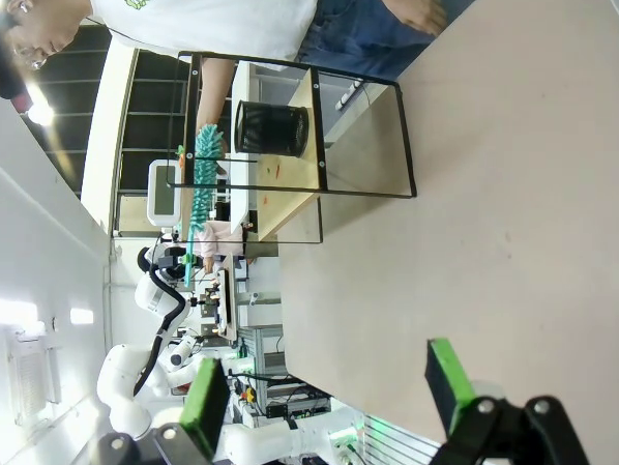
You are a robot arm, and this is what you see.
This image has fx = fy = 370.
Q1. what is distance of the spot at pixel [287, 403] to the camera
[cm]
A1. 239.9cm

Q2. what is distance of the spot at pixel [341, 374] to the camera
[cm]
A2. 80.9cm

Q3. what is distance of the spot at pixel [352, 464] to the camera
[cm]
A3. 91.4cm

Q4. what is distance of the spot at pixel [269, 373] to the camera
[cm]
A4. 237.9cm

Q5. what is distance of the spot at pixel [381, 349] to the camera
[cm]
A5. 64.8cm

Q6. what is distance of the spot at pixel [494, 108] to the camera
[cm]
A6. 39.5cm

